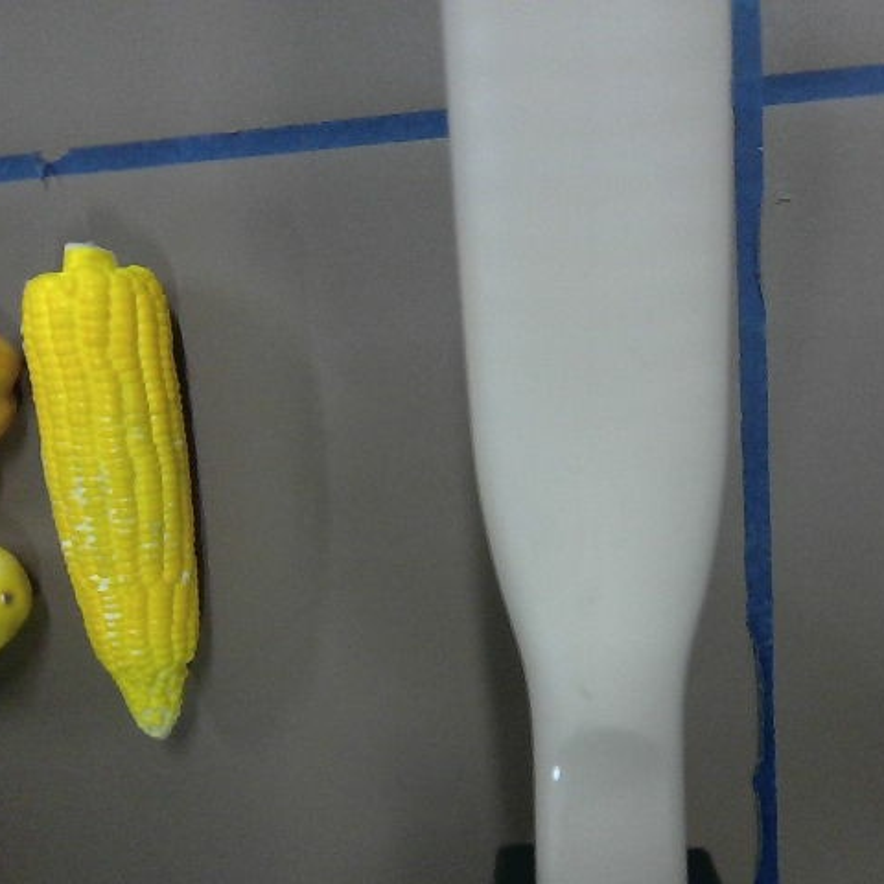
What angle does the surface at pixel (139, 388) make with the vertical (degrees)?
29
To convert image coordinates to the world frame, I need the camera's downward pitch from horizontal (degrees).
75
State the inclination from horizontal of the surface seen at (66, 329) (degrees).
10
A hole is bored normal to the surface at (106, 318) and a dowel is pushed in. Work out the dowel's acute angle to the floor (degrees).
53
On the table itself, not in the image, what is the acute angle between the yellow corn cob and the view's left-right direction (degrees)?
86
